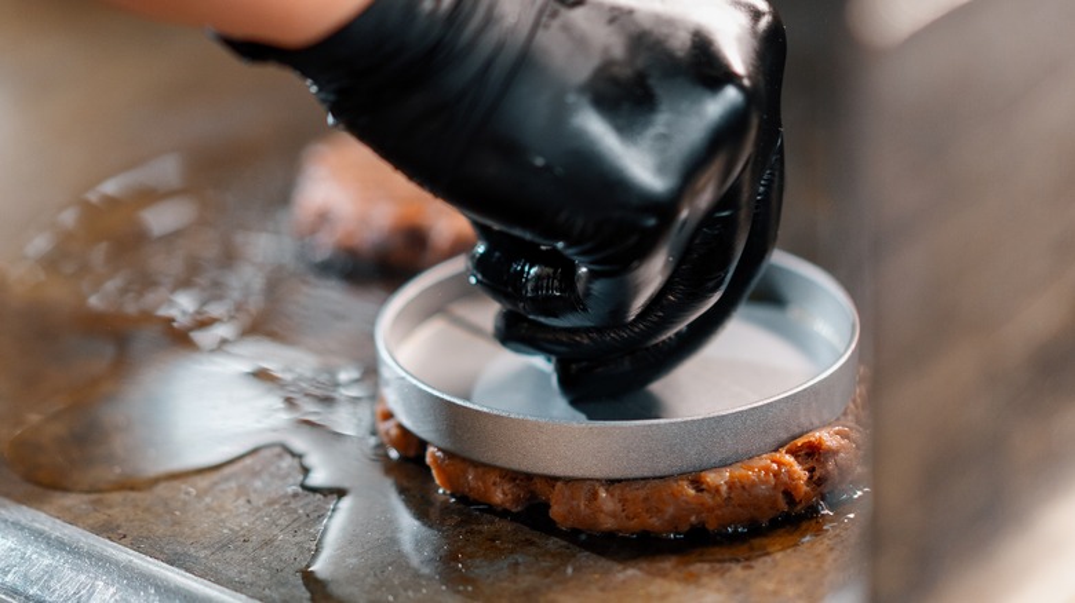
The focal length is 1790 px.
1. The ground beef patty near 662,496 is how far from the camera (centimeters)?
I'd estimate 40.7cm.
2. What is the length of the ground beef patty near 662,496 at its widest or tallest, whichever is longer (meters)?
0.106m, roughly.
